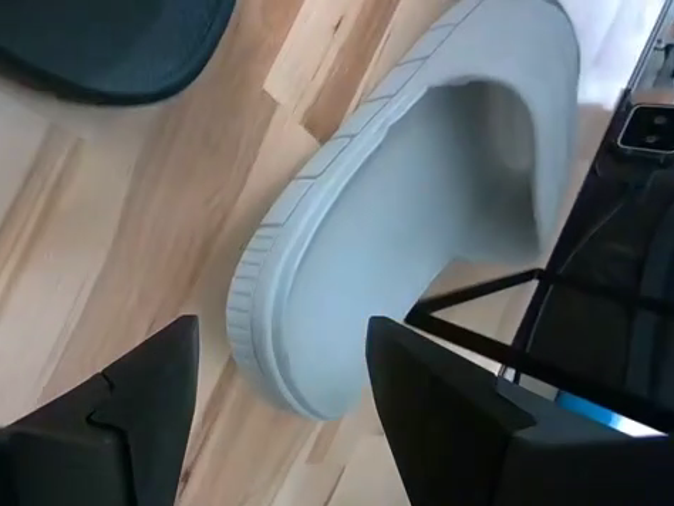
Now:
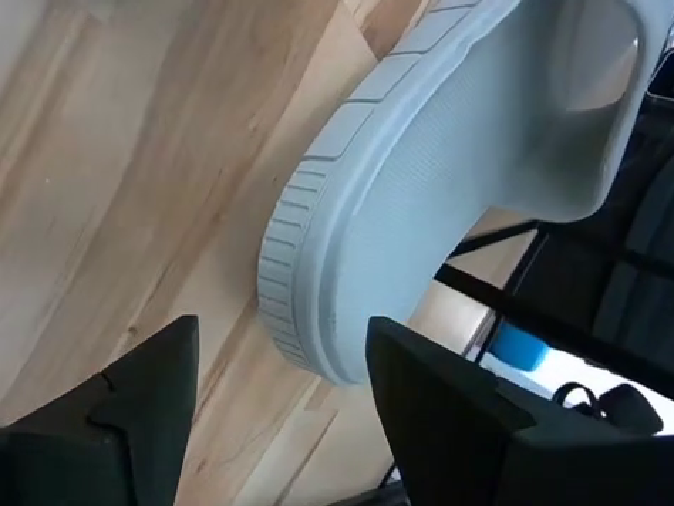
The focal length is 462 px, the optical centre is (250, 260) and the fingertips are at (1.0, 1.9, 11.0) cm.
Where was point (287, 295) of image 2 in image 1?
[248, 336]
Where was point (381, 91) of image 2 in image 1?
[320, 168]
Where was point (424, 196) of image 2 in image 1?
[380, 252]
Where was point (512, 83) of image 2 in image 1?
[449, 151]
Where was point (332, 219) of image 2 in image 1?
[278, 272]
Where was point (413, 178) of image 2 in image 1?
[364, 236]
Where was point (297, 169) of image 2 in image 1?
[254, 236]
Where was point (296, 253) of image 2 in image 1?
[252, 300]
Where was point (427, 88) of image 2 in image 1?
[354, 163]
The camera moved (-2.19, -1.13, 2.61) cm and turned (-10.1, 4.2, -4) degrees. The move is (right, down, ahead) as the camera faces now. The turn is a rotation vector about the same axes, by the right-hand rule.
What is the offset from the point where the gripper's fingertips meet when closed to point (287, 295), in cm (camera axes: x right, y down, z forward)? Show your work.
Match in image 1: (248, 336)
Lens distortion: small
Without the rotation = (248, 336) rotated by (10.1, -4.2, 4) degrees = (212, 253)
Parallax in x = 212 - 287 = -75 px
Pixels from centre = 212 - 250 = -38 px
Depth = (focal length * move right - pixels from centre * move ahead) / parallax = (462 * (-2.19) - (-38) * 2.61) / (-75) = (-1011.78 - (-99.18)) / (-75) = -912.6 / (-75) = 12.2 cm
Right of the camera = (x - centre x) * depth / focal length = (287 - 250) * 12.2 / 462 = 1.0 cm
Down from the camera = (y - centre y) * depth / focal length = (295 - 260) * 12.2 / 462 = 0.9 cm
From the fingertips = (right, down, depth) - fingertips = (1.0, 0.9, 12.2) - (1.0, 1.9, 11.0) = (0.0, -1.0, 1.2) cm
Between the fingers? maybe
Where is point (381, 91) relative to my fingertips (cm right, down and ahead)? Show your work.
Match in image 1: (320, 168)
Lens distortion: small
Without the rotation = (320, 168) rotated by (10.1, -4.2, 4) degrees = (298, 85)
Parallax in x = 298 - 381 = -83 px
Pixels from centre = 298 - 250 = 48 px
Depth = (focal length * move right - pixels from centre * move ahead) / parallax = (462 * (-2.19) - 48 * 2.61) / (-83) = (-1011.78 - 125.28) / (-83) = -1137.06 / (-83) = 13.7 cm
Right of the camera = (x - centre x) * depth / focal length = (381 - 250) * 13.7 / 462 = 3.9 cm
Down from the camera = (y - centre y) * depth / focal length = (91 - 260) * 13.7 / 462 = -5.0 cm
From the fingertips = (right, down, depth) - fingertips = (3.9, -5.0, 13.7) - (1.0, 1.9, 11.0) = (2.9, -6.9, 2.7) cm
Between the fingers? no
